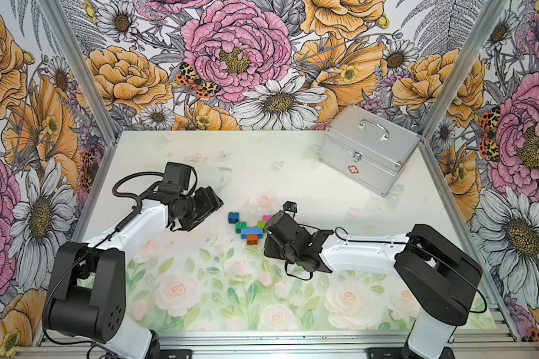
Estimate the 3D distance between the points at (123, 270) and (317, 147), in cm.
86.1
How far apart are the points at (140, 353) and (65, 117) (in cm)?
70.3
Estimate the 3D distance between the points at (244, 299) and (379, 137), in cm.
61.1
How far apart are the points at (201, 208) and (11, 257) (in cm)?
44.7
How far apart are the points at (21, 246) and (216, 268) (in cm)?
48.0
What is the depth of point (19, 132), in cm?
79.0
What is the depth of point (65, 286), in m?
0.439
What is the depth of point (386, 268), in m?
0.538
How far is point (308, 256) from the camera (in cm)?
67.4
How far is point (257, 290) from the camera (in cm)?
87.2
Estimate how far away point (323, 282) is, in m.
0.884
